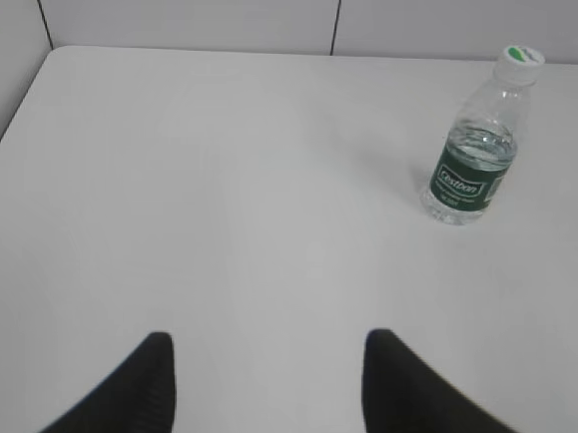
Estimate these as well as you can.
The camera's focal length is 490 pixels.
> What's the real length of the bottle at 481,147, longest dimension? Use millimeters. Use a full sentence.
A ruler laid along the bottle at 481,147 would read about 172 millimeters.
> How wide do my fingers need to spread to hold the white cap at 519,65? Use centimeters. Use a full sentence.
The real-world width of the white cap at 519,65 is close to 3.3 centimeters.
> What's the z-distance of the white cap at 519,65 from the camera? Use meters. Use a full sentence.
The white cap at 519,65 has a depth from the camera of 0.398 meters.
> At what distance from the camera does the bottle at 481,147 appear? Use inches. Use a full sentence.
In camera coordinates, the bottle at 481,147 has a depth of 17.2 inches.
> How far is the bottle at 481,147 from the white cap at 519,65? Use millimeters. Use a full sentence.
A straight line from the bottle at 481,147 to the white cap at 519,65 would be 72 millimeters long.
